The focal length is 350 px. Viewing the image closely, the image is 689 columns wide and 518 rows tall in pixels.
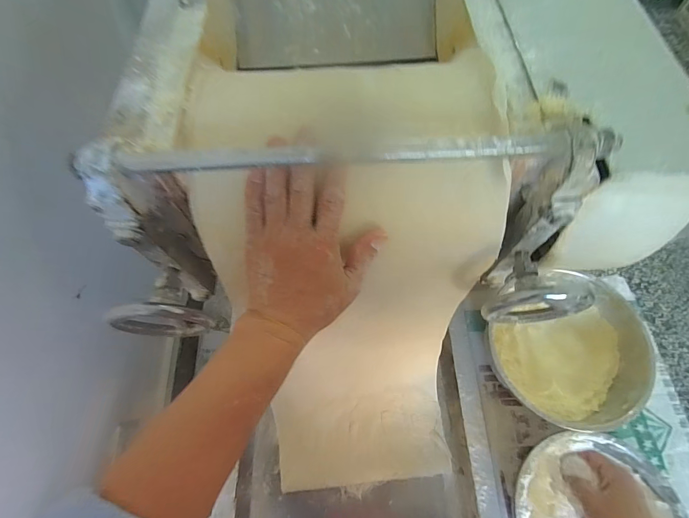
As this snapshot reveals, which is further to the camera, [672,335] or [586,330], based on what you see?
[672,335]

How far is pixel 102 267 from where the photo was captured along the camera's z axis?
29.96 inches

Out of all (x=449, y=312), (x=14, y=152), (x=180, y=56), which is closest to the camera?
(x=180, y=56)

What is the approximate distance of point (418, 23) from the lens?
452 mm

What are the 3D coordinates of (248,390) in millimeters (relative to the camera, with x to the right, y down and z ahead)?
(-69, 94, 249)

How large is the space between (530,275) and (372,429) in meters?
0.38

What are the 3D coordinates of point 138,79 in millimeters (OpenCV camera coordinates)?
(-181, -158, 307)

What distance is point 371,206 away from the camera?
0.29 m

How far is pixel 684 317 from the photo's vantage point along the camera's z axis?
1285 millimetres

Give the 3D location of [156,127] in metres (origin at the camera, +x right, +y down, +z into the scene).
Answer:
(-0.151, -0.105, 0.279)

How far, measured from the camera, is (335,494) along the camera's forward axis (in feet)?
1.94

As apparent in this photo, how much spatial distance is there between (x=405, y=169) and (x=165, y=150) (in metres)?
0.19

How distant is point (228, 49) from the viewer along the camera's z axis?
0.43 meters

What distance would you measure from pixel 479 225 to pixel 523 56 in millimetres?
155

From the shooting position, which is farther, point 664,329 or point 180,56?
point 664,329

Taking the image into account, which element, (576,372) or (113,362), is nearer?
(576,372)

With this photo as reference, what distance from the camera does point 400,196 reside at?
0.29 metres

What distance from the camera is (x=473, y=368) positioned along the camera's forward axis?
0.62 metres

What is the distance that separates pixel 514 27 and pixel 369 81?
0.15m

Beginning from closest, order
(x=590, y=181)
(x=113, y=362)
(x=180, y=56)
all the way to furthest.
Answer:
(x=590, y=181) → (x=180, y=56) → (x=113, y=362)

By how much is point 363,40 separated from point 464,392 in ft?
1.86

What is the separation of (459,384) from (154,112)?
23.29 inches

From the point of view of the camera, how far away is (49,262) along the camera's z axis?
2.122 ft
